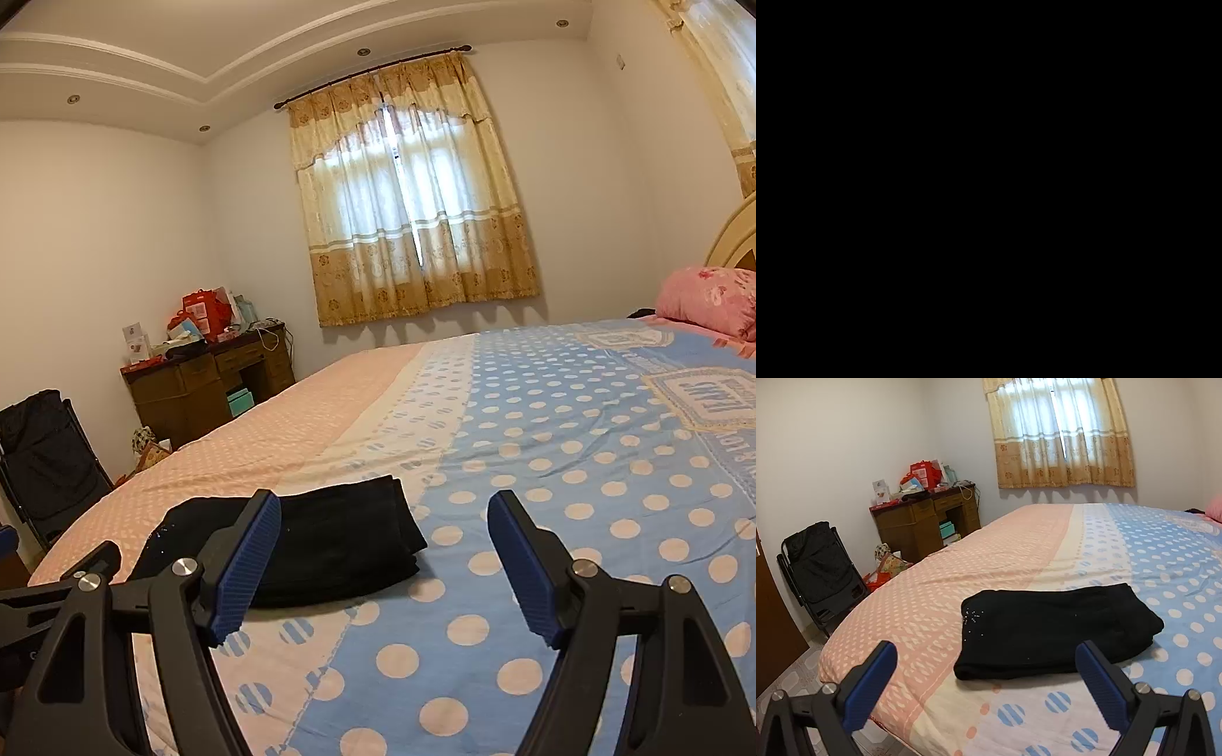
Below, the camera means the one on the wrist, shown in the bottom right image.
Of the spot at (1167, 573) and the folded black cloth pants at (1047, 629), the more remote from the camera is the spot at (1167, 573).
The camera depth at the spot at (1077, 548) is 0.603 m.
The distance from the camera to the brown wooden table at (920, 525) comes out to 1.787 m.
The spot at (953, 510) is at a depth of 2.365 m.
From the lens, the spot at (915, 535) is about 1.755 m away.
